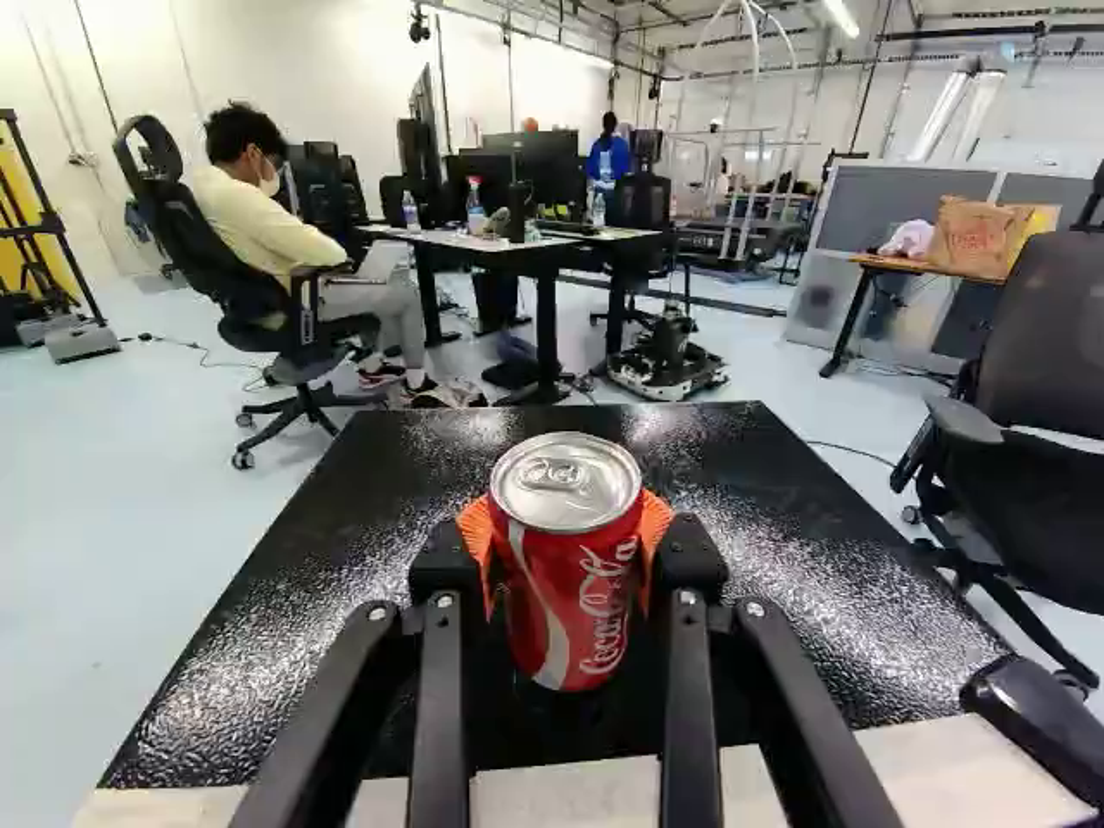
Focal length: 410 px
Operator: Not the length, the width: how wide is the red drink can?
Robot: 1.9 inches
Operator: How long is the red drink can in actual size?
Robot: 4.4 inches
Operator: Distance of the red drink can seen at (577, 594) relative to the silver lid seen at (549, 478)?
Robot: 1.7 inches
